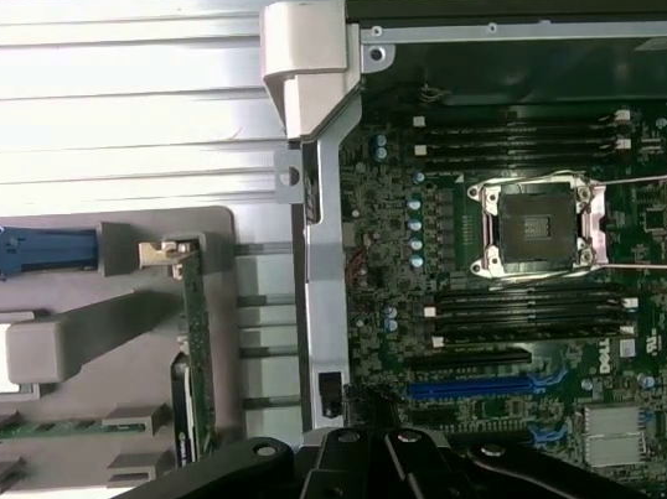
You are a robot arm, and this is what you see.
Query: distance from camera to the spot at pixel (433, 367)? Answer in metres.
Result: Close to 0.357 metres.
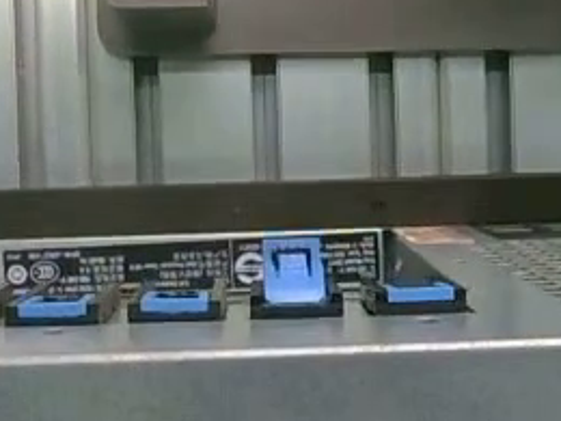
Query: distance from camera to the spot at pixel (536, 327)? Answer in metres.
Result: Close to 0.130 metres.
